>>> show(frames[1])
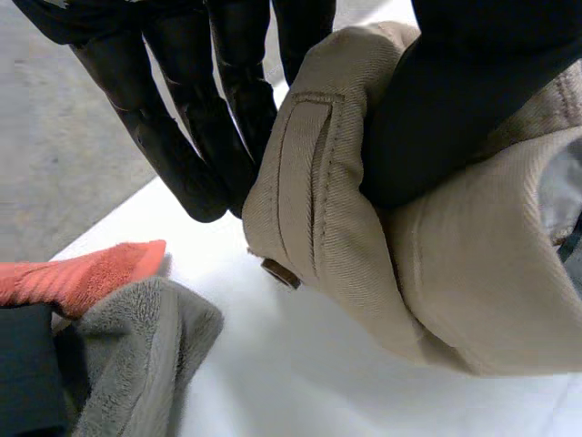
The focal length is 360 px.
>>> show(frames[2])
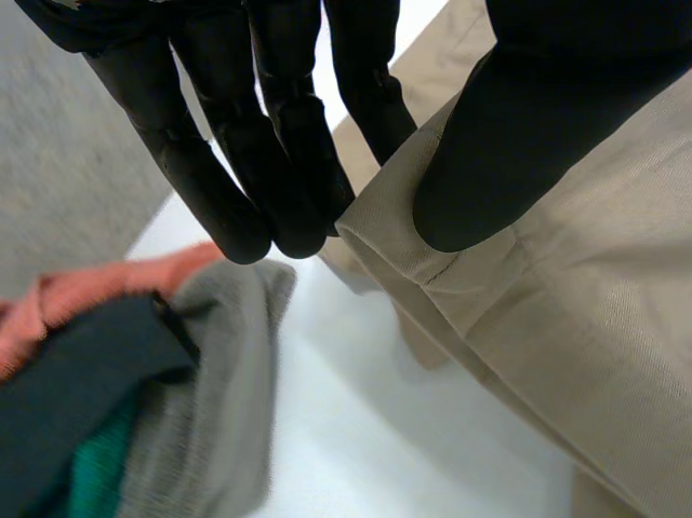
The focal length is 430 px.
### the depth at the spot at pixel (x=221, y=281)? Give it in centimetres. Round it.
approx. 34cm

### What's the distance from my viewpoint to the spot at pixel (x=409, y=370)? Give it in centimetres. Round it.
approx. 26cm

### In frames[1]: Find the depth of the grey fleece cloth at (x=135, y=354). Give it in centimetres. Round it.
approx. 23cm

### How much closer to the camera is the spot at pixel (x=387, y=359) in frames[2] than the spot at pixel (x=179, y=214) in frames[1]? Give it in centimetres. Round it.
16cm

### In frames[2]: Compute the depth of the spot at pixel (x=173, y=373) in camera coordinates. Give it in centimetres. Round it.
approx. 30cm

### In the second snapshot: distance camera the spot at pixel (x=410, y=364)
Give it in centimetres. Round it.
approx. 26cm

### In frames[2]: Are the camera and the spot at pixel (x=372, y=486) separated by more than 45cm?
no

